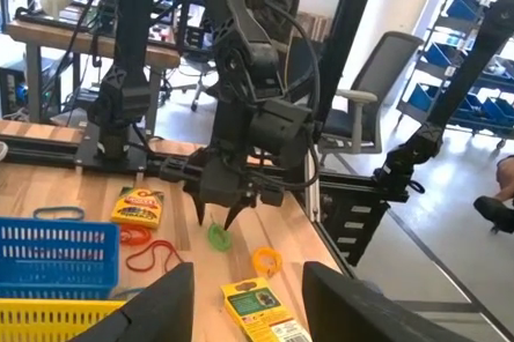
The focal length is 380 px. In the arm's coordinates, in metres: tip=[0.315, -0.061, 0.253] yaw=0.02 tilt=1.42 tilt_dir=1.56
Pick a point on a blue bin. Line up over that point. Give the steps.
Blue bin: pixel (32, 259)
Where the gripper would land: below the image
Gap right in the image: about -0.198 m
Gap up in the image: about 0.286 m
Image right, in the arm's axes = (cos(yaw), sin(yaw)) = (cos(0.02), sin(0.02)) = (1.000, 0.020)
Image up, in the arm's axes = (-sin(yaw), cos(yaw)) = (-0.020, 1.000)
Move = gap right * image right + gap up * image up = -0.198 * (1.000, 0.020) + 0.286 * (-0.020, 1.000) = (-0.204, 0.282) m
New position = tip + move = (0.315, -0.061) + (-0.204, 0.282) = (0.111, 0.221) m
Length of the move = sqrt((-0.204)^2 + 0.282^2) = 0.348 m
Lined up already (within 0.02 m)? 0.348 >= 0.02, so no
